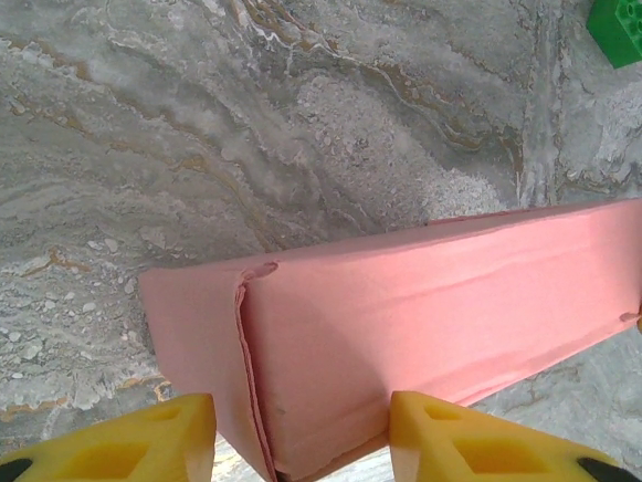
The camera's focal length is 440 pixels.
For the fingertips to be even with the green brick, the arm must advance 276 mm.
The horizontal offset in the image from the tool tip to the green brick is 220 mm right.
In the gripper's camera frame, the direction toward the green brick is up.
